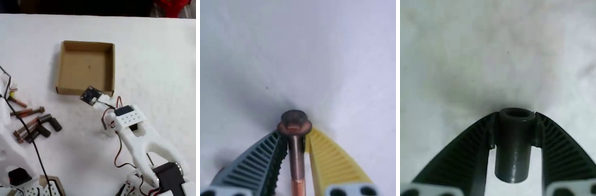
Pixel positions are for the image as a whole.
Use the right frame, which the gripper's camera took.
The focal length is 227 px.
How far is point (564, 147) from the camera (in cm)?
10.0
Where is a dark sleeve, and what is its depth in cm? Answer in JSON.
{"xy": [514, 145], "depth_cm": 11.6}
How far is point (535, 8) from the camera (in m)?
0.12
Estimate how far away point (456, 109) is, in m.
0.13
